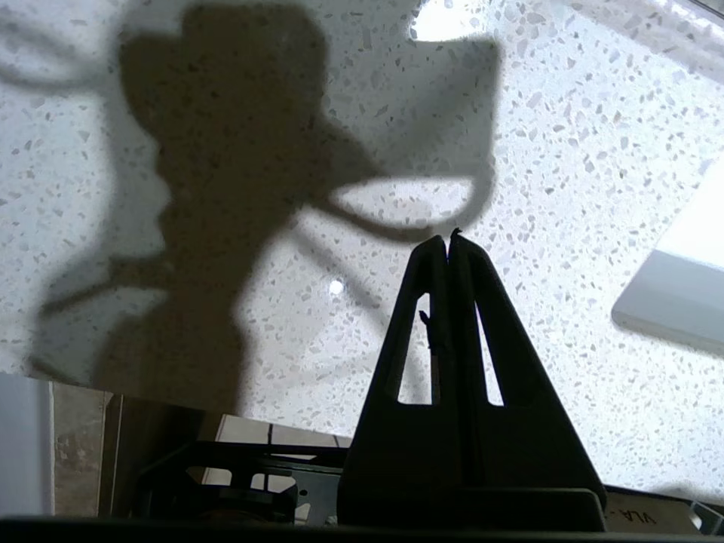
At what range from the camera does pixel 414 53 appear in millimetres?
183

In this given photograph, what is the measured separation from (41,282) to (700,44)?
0.308m

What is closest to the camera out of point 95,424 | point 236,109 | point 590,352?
point 236,109

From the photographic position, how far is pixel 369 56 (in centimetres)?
18.4

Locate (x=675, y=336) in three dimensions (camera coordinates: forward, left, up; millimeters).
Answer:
(266, -181, -38)

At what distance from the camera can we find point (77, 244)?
234mm

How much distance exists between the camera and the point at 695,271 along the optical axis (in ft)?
1.081

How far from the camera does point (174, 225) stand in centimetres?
22.7

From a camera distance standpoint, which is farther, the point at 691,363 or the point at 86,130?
the point at 691,363

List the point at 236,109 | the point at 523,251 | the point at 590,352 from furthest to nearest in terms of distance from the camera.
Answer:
the point at 590,352 > the point at 523,251 > the point at 236,109

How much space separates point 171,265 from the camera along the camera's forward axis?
24.0 cm

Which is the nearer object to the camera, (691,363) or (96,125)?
(96,125)

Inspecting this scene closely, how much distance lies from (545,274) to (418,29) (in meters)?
0.130

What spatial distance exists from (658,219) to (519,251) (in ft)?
0.223

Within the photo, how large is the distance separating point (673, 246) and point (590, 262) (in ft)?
0.486

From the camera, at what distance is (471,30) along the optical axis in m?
0.179

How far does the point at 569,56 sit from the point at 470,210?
0.073 m

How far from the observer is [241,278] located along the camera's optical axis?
0.243 m

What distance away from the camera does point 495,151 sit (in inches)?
8.04

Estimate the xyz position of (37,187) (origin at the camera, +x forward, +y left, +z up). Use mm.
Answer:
(217, 135, 35)

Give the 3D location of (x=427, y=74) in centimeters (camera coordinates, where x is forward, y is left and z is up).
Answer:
(18.7, -2.6, 7.6)

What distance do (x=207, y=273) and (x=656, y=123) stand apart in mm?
214
